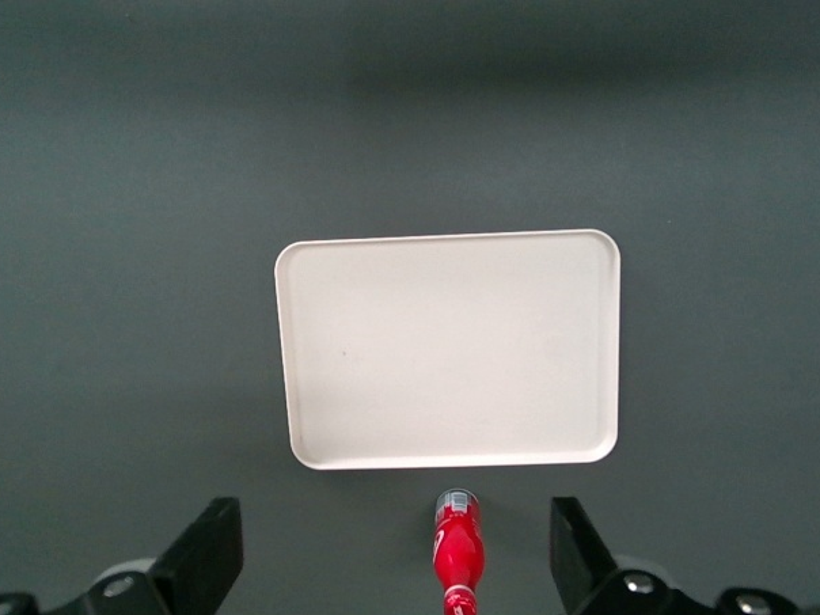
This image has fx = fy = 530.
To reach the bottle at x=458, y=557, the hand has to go right.
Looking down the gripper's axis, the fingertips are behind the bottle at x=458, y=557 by 324mm.
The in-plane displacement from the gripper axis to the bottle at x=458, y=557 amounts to 42mm right and 213mm down.
